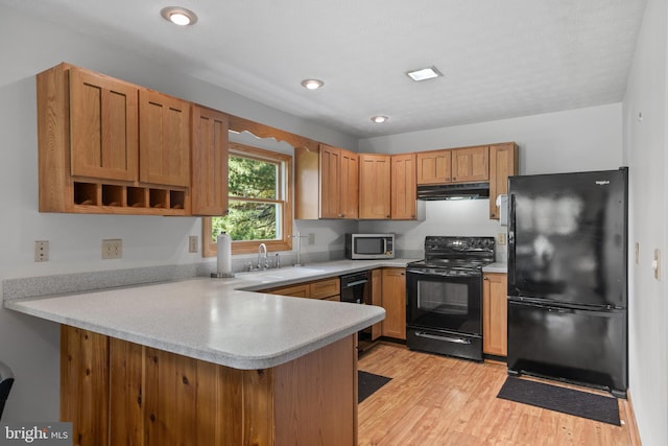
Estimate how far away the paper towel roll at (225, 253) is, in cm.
304.1
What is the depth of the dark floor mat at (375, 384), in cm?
325.0
